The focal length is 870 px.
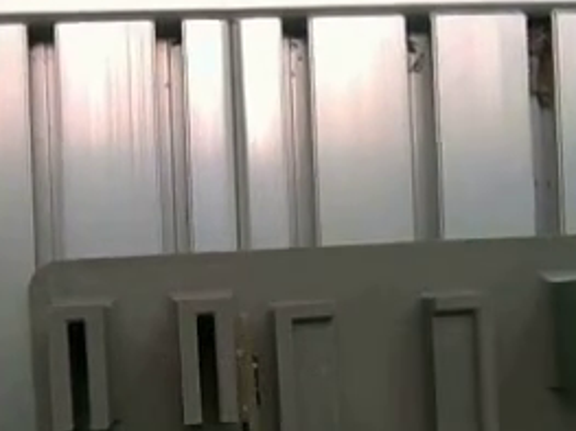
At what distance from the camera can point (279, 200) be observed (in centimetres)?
27.6

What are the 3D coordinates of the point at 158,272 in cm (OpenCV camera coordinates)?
(-3.9, 1.7, 26.1)

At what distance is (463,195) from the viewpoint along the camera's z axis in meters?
0.284

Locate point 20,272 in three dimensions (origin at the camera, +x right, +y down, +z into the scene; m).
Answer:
(-0.083, 0.017, 0.263)

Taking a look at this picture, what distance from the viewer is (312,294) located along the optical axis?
0.871 ft

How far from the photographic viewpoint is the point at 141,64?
0.277 m

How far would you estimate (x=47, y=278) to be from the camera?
0.259 meters

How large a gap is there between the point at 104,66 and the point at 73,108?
0.053ft

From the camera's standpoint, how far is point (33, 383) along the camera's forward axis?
0.844 feet

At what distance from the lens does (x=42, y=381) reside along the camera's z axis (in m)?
0.252

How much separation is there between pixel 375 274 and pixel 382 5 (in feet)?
0.283

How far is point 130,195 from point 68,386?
65 mm

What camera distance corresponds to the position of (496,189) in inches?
11.23

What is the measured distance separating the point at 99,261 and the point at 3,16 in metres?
0.083

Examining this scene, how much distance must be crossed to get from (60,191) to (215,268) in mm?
54

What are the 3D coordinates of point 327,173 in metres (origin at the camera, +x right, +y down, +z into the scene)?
(0.012, -0.012, 0.279)

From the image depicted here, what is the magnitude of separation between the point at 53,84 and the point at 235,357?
0.105 metres

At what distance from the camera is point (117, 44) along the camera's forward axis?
27.7cm
